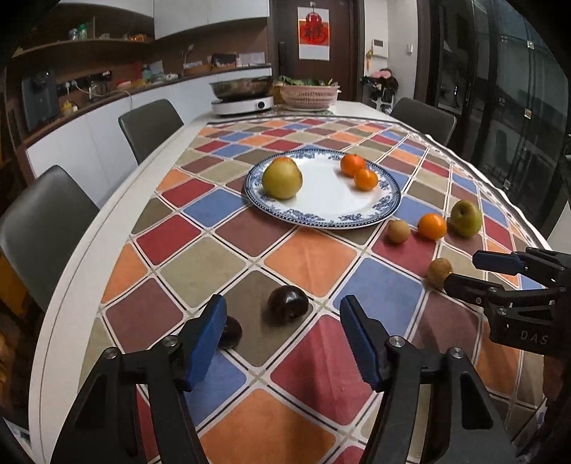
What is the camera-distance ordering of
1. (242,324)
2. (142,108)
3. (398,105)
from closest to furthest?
1. (242,324)
2. (142,108)
3. (398,105)

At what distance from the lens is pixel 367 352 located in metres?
0.073

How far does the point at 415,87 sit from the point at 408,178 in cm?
186.2

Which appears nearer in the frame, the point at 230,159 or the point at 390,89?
the point at 230,159

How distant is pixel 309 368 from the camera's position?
13.5cm

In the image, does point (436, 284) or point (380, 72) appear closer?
point (436, 284)

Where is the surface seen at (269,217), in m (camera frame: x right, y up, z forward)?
(-0.016, 0.030, 0.257)

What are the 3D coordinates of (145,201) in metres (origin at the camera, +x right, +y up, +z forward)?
(-0.225, 0.068, 0.303)

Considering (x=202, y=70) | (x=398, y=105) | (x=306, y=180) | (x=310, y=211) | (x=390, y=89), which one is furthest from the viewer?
(x=390, y=89)

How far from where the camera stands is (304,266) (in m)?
0.202

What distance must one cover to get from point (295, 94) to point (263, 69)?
49.61 inches

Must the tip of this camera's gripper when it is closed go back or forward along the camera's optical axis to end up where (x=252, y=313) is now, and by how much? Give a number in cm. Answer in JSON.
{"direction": "forward", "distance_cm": 3.8}

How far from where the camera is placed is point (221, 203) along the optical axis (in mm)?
281

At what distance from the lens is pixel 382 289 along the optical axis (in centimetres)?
17.9

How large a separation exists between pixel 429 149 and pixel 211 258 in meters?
0.616

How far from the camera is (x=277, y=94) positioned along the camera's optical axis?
75.2 centimetres

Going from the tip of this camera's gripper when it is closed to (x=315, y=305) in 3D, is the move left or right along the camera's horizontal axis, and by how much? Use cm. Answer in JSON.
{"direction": "right", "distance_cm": 2.6}

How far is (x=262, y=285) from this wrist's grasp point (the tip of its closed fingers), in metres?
0.061

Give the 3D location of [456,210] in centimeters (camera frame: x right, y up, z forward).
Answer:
(22.4, 4.2, 21.6)

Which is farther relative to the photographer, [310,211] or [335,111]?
[335,111]

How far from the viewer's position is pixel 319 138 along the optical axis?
46.7cm

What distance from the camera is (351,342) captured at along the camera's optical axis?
9.4 cm

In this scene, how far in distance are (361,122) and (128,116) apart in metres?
0.851

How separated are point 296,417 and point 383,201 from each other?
253mm

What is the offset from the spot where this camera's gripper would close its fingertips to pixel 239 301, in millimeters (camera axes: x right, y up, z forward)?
(-36, -15, 46)

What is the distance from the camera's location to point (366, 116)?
28.60 inches

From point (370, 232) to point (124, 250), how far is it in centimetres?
29.7
